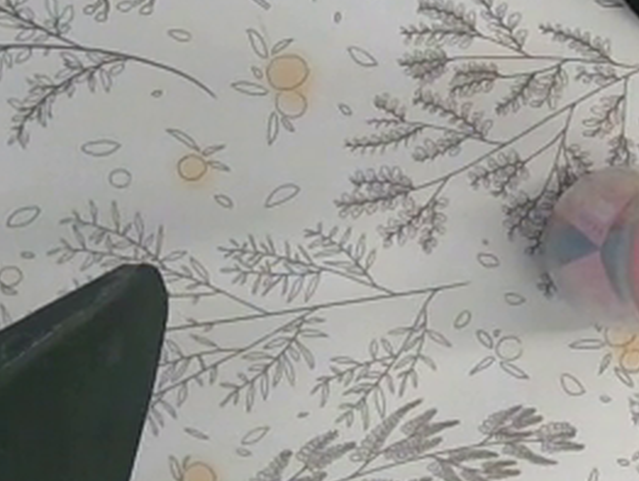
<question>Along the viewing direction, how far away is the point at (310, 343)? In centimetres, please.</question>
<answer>30.9cm</answer>
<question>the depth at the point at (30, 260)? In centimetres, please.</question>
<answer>30.9cm</answer>
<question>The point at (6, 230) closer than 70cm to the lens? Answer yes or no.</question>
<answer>yes</answer>
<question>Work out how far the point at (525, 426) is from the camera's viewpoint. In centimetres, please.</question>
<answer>30.9cm</answer>
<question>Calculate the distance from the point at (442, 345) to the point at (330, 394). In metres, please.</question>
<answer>0.039m</answer>
